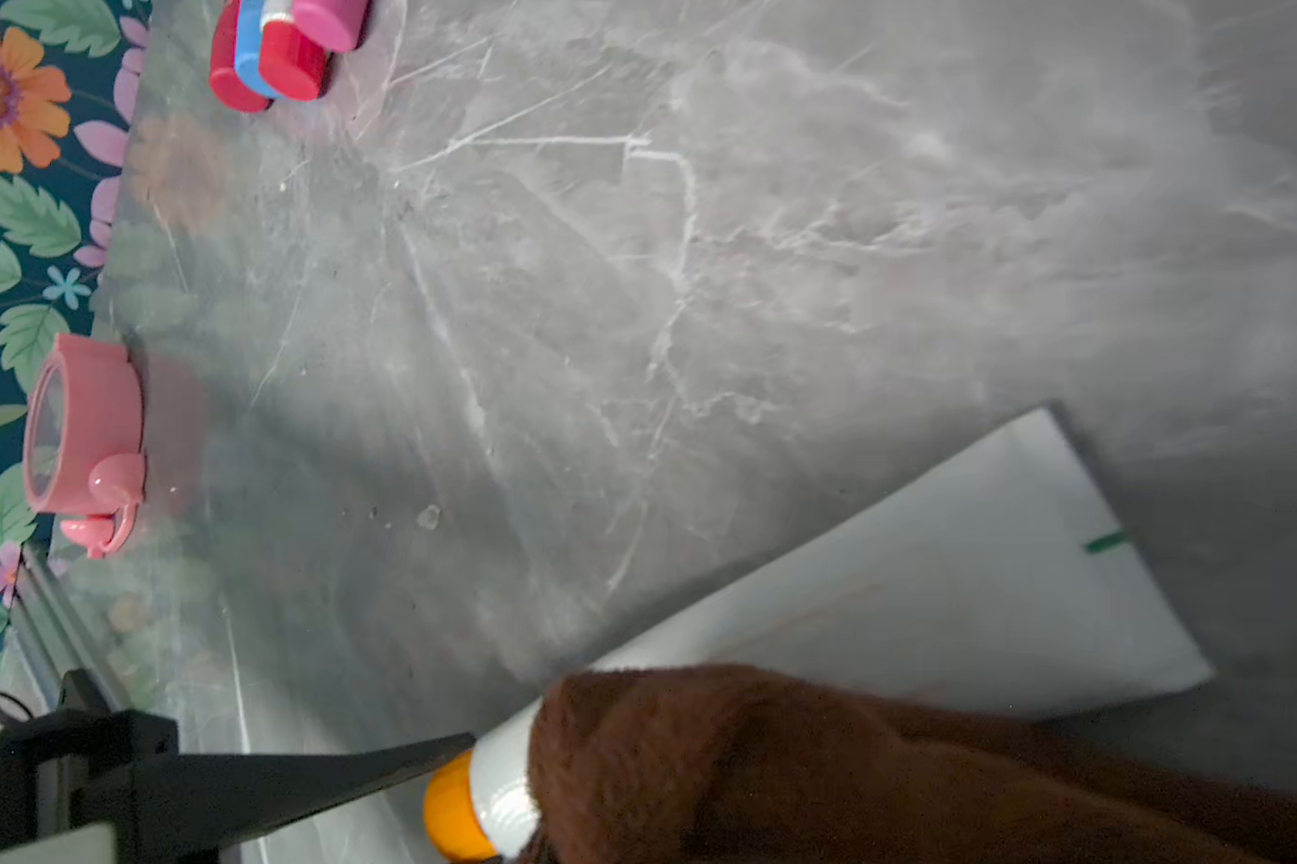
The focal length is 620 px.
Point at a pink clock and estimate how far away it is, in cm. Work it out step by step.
Position in the image: (81, 440)
Edge pixels: (80, 544), (92, 339)
Apparent size = √((92 - 80)² + (544 - 339)²) = 205 px
Actual size ≈ 13.8 cm
Depth = focal length × actual size / apparent size = 620 × 13.8 / 205 = 41.7 cm
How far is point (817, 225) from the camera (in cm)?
15.4
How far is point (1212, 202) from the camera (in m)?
0.111
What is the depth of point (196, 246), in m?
0.406
